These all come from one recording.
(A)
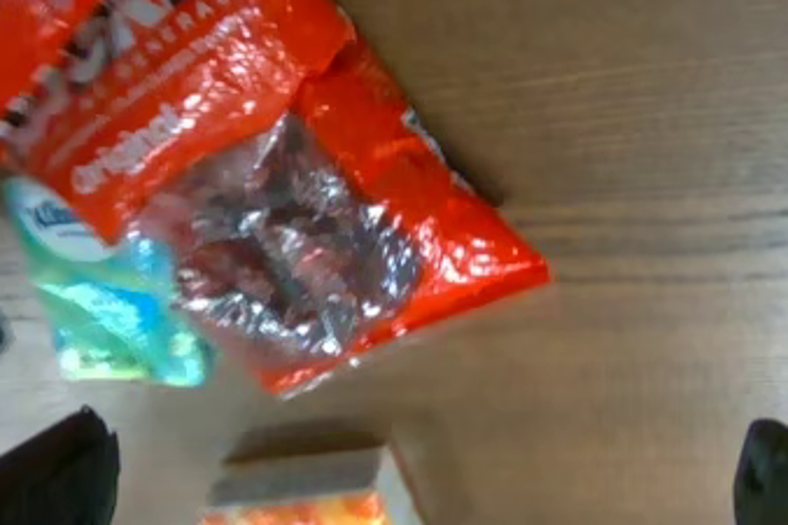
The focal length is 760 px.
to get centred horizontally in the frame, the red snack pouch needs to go right.
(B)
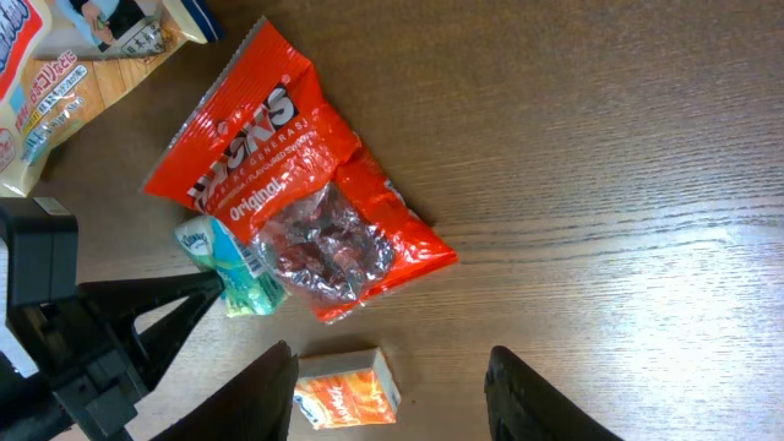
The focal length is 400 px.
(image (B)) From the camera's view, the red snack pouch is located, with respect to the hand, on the left.
